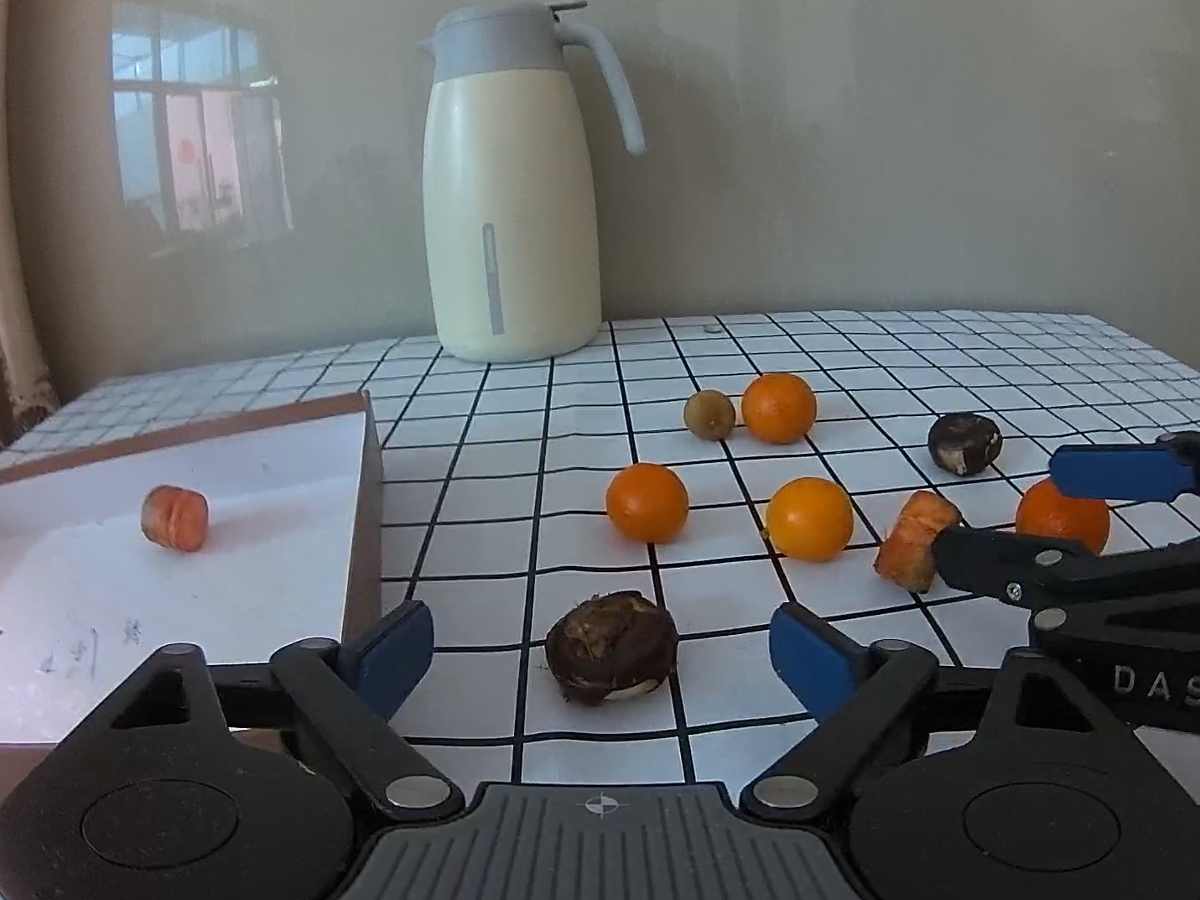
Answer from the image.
<question>Which would a lidar pulse from the camera bounce back from later: the small brown fruit near 712,416 or the dark brown fruit near 614,647?</question>
<answer>The small brown fruit</answer>
<question>If the gripper traveled in a straight line from the camera to each object, which trip would be longer, the small brown fruit near 712,416 or the dark brown fruit near 614,647?</question>
<answer>The small brown fruit</answer>
